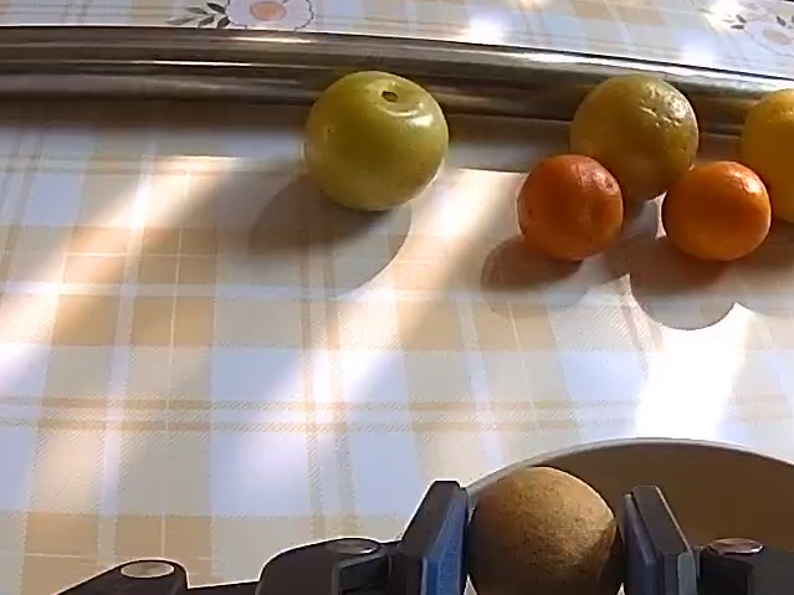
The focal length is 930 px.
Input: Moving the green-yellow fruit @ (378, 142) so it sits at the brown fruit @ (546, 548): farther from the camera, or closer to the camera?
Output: closer
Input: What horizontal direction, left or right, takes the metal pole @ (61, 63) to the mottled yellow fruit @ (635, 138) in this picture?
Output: right
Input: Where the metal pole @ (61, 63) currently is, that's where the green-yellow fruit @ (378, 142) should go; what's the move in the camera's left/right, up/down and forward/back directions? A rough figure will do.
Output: 12 centimeters to the left / 3 centimeters up / 1 centimeter forward
